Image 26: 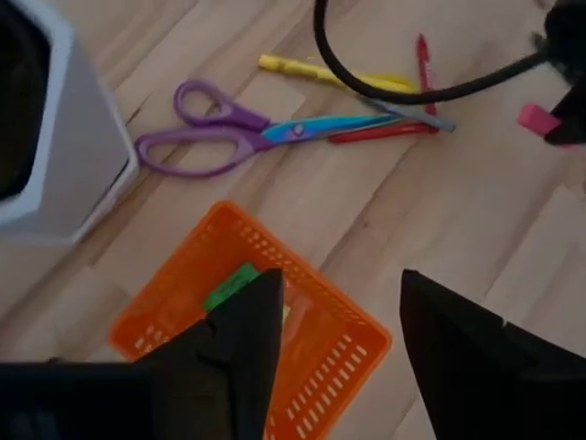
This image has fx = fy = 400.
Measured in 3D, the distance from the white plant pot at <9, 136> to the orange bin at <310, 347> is 24 cm.
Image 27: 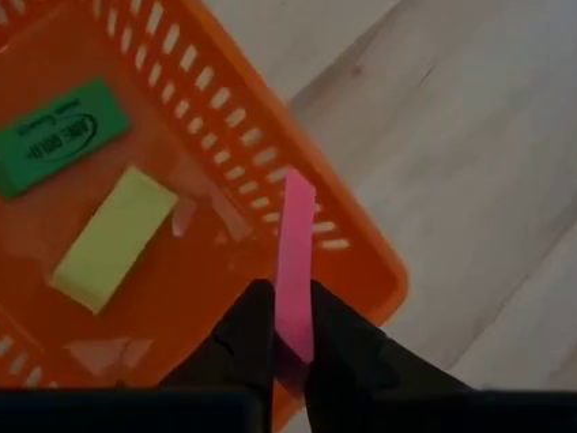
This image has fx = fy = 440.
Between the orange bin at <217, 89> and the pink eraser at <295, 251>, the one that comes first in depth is the pink eraser.
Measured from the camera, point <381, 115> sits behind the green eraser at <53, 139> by 6 cm.
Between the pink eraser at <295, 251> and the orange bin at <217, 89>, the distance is 6 cm.
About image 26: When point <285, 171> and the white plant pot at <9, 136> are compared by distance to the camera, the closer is the white plant pot at <9, 136>.
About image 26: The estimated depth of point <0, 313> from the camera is 28 cm.
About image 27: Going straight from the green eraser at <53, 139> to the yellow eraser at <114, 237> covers 4 cm.
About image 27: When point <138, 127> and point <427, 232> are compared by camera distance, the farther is point <427, 232>.
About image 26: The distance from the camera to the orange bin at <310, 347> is 31 cm.
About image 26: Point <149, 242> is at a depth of 30 cm.
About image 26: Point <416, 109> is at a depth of 34 cm.
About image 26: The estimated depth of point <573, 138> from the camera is 28 cm.
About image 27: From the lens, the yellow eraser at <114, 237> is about 15 cm away.
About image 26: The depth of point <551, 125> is 31 cm.
